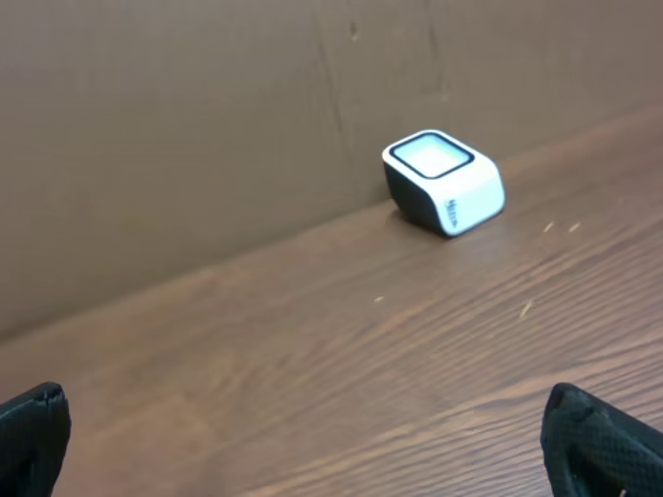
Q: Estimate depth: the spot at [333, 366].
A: Roughly 380 mm from the viewpoint.
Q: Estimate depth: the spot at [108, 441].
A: Roughly 369 mm from the viewpoint.
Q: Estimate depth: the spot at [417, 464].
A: Roughly 282 mm from the viewpoint.
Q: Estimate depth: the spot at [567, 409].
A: Roughly 84 mm from the viewpoint.
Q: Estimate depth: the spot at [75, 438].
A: Roughly 384 mm from the viewpoint.
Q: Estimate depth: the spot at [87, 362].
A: Roughly 491 mm from the viewpoint.
